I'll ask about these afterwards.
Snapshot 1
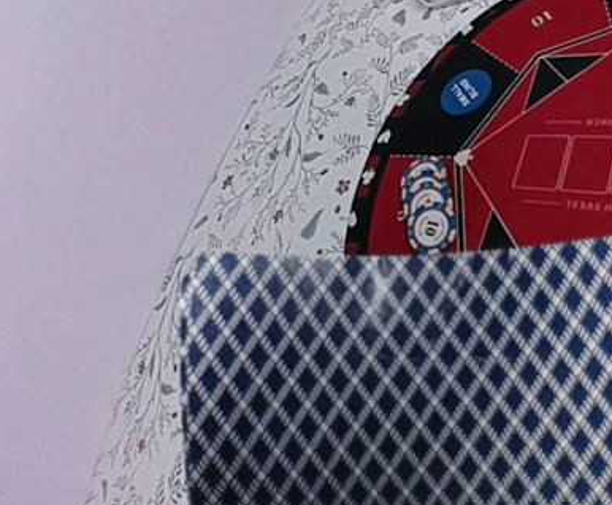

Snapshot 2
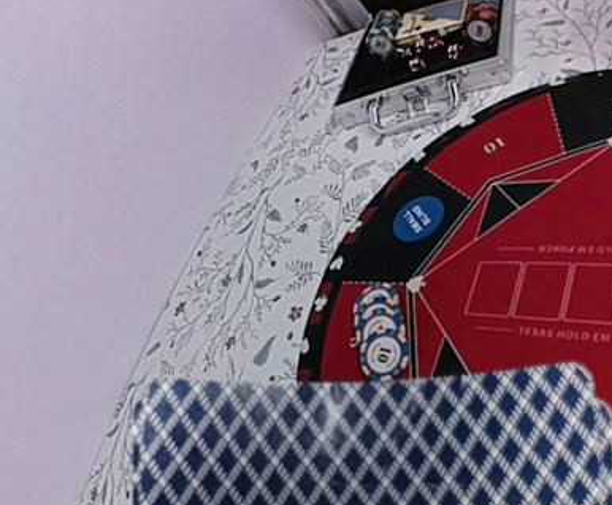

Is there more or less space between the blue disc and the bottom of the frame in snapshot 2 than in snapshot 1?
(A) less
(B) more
A
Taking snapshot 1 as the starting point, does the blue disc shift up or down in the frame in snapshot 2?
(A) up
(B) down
B
